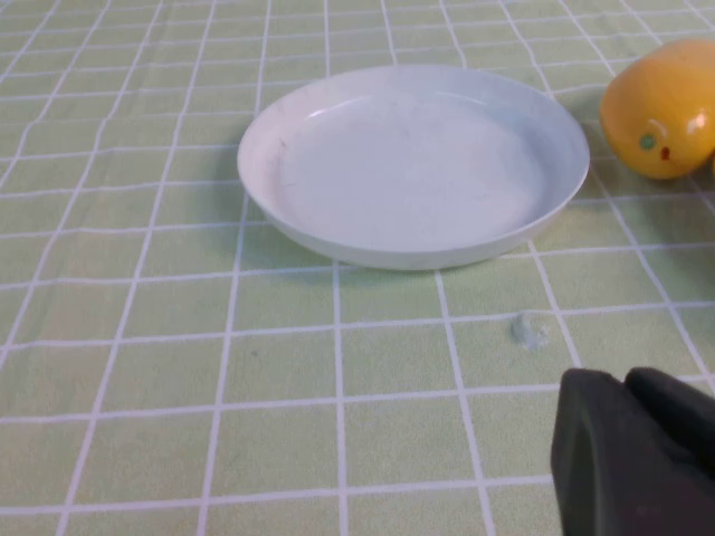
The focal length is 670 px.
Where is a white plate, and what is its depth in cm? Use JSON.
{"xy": [410, 166], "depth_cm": 38.1}
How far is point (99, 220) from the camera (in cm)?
36.4
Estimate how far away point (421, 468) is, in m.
0.243
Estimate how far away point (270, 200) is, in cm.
35.4
